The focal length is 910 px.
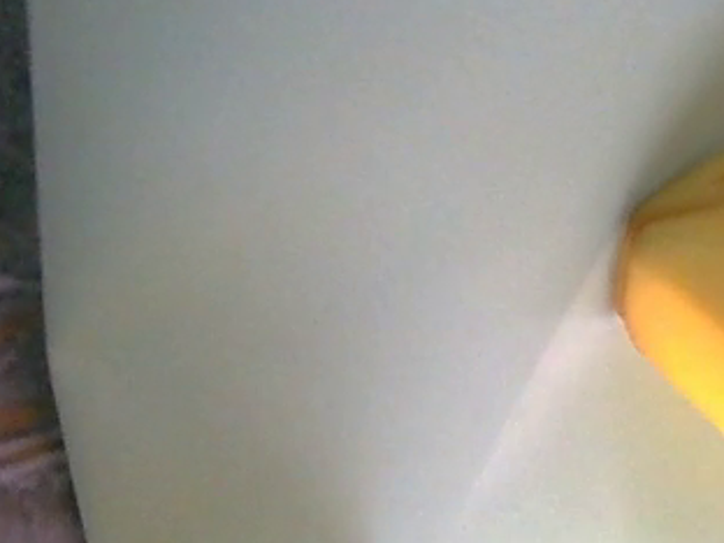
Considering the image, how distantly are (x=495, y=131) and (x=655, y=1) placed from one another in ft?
0.092

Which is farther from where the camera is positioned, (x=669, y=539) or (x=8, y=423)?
(x=669, y=539)

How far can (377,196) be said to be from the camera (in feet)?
0.256

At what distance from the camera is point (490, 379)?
0.317 ft

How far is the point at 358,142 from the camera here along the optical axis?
7.5 cm

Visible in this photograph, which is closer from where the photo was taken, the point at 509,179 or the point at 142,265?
the point at 142,265

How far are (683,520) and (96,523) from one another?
102mm

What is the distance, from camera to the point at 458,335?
0.091 m

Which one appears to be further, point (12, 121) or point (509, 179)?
point (509, 179)

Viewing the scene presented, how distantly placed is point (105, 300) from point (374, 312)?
0.088 ft

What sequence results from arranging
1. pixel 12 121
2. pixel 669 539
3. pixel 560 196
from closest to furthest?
pixel 12 121, pixel 560 196, pixel 669 539

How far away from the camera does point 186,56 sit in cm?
6.2

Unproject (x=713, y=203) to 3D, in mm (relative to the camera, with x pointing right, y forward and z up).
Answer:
(40, 104, 8)

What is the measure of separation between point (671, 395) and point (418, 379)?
0.178 ft

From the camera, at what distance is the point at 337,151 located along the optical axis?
0.242ft

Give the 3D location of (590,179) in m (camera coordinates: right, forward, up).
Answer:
(0.025, 0.100, 0.010)

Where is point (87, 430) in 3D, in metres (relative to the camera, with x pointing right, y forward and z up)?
(-0.020, 0.064, -0.011)

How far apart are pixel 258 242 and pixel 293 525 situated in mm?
28

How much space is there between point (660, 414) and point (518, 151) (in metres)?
0.054

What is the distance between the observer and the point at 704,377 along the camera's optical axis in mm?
102

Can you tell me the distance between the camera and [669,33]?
0.339 ft

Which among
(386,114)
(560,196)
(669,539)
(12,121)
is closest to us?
(12,121)

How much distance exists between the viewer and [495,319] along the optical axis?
0.095m
